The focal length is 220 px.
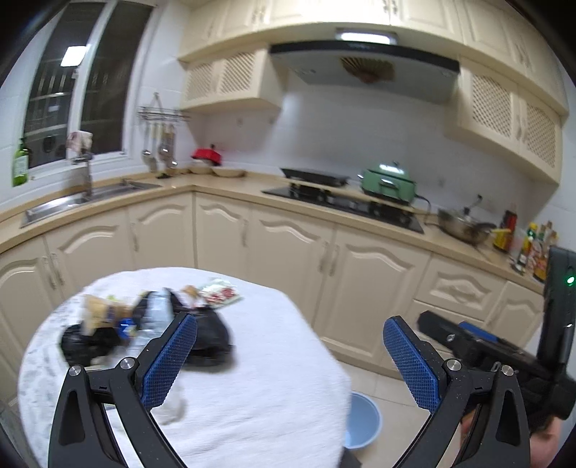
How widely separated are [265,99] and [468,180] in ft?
4.675

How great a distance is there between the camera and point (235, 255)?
133.1 centimetres

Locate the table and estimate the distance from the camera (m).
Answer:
(270, 389), 0.231 m

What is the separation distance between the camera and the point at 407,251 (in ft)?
2.831

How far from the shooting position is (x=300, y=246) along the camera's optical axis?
3.656 feet

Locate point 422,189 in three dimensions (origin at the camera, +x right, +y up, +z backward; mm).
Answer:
(849, 341, -1223)

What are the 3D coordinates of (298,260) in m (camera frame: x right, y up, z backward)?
(0.049, -0.089, -1.143)

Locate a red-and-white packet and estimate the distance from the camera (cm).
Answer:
[220,293], 39.4 cm

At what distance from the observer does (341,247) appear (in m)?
1.012

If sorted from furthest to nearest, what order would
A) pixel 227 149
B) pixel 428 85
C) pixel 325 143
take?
pixel 227 149 > pixel 325 143 > pixel 428 85

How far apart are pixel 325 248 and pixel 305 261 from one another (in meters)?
0.136

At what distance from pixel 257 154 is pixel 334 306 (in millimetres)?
1270

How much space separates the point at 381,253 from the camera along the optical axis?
36.47 inches

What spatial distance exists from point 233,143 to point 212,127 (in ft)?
0.994

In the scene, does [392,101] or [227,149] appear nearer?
[392,101]

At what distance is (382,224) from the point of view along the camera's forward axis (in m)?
0.876

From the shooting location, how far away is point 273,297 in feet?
1.324

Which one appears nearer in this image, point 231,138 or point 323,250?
point 323,250

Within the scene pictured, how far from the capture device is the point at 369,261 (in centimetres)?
96.8
